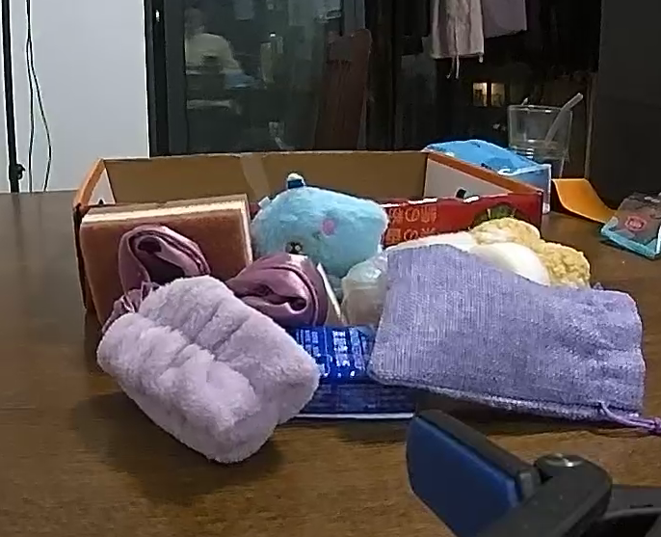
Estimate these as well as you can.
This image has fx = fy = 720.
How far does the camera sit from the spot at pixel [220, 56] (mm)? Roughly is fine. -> approximately 2154 millimetres
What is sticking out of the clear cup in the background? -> A thin straw or stirrer is sticking out of the cup.
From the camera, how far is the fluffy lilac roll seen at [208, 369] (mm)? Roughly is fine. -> approximately 276 millimetres
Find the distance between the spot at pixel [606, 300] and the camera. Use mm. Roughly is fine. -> approximately 351 millimetres
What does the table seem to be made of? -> The table seems to be made of dark brown wood.
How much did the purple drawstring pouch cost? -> Can't tell from the photo.
